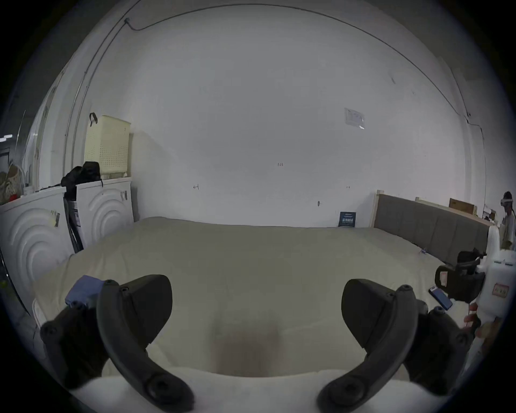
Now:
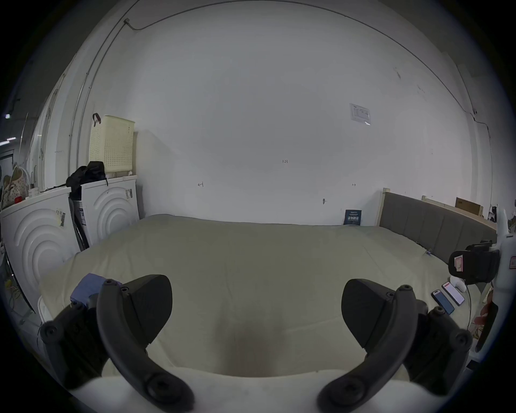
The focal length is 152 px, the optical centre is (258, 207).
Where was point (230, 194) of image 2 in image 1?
[225, 197]
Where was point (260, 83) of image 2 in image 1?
[256, 86]
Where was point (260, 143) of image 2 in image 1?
[256, 146]
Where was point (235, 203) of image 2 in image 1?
[230, 206]
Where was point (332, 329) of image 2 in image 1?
[330, 328]
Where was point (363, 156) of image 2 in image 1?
[357, 159]
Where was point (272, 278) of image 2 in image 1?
[268, 280]
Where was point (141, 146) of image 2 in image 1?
[137, 147]
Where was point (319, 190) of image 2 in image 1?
[313, 193]
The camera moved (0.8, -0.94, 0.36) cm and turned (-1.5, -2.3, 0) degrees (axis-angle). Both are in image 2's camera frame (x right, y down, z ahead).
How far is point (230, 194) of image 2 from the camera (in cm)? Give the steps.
In image 1: (225, 197)
Lens distortion: small
Corrected for the turn = (225, 197) rotated by (1.5, 2.3, 0) degrees = (231, 193)
Parallax in x = 231 − 230 = 1 px, too small to triangulate
Estimated depth ≈ 114.3 cm
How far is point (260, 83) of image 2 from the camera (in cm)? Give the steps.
In image 1: (256, 86)
Lens distortion: too large to triangulate
Estimated depth ≈ 93.5 cm
